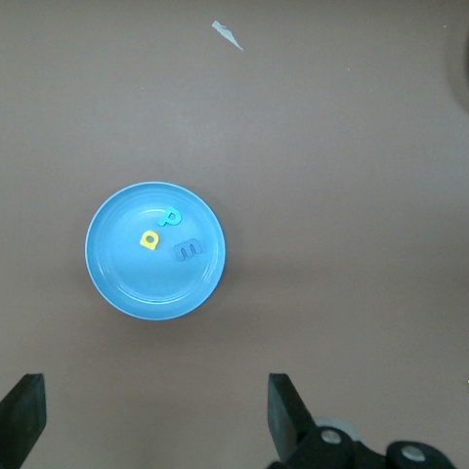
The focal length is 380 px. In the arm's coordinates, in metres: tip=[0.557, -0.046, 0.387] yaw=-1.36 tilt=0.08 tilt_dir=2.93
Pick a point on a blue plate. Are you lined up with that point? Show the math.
Blue plate: at (155, 238)
Where the gripper would land: (183, 238)
Offset right in the image ≈ -0.040 m
Offset up in the image ≈ 0.000 m
Image right, in the arm's axes = (cos(yaw), sin(yaw)) = (cos(-1.36), sin(-1.36)) = (0.209, -0.978)
Image up, in the arm's axes = (-sin(yaw), cos(yaw)) = (0.978, 0.209)
Move = offset right × image right + offset up × image up = -0.040 × (0.209, -0.978) + 0.000 × (0.978, 0.209) = (-0.008, 0.039) m
Target = tip + move = (0.557, -0.046) + (-0.008, 0.039) = (0.549, -0.007) m
Distance to move = √((-0.008)² + 0.039²) = 0.040 m
Lined up (within 0.02 m)? 0.040 ≥ 0.02, so no
